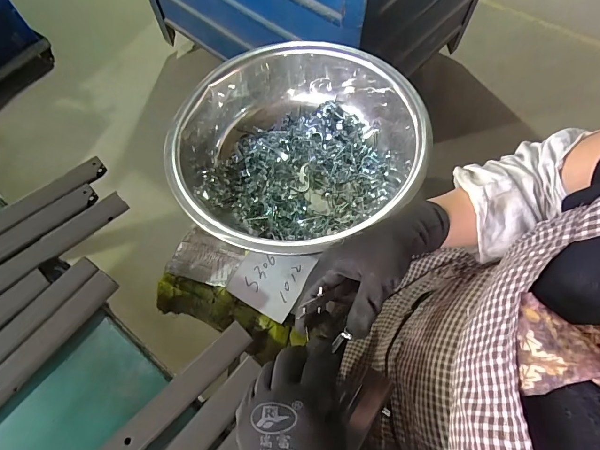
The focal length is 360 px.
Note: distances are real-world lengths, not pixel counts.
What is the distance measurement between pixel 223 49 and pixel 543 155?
123.7 centimetres

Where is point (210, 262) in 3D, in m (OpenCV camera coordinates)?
(-0.139, 0.059, 0.553)

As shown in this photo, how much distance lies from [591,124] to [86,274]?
2.143 m

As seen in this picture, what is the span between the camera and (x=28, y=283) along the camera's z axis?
0.393m

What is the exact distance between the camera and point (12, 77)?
1512 mm

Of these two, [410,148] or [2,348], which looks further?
[410,148]

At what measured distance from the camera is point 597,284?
0.657ft

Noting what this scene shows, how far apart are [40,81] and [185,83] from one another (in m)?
0.636

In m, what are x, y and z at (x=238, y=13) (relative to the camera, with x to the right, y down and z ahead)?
(-0.193, -0.663, 1.114)

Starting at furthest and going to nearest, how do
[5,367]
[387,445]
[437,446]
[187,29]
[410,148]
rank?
[187,29], [410,148], [387,445], [5,367], [437,446]

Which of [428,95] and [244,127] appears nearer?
[244,127]

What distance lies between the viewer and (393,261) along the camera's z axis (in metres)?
0.317

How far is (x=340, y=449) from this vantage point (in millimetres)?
250

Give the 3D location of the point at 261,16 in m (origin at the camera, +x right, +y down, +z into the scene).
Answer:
(-0.117, -0.625, 1.064)

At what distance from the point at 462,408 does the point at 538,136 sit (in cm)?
180.4

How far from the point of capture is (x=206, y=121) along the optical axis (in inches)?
23.96

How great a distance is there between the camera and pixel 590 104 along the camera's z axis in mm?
1669

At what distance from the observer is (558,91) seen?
164.1cm

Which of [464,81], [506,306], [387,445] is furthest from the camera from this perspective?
[464,81]

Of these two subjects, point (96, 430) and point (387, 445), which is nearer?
point (96, 430)

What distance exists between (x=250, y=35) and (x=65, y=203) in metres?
0.941

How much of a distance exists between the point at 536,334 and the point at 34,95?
2.002 metres

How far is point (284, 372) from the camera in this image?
0.859ft
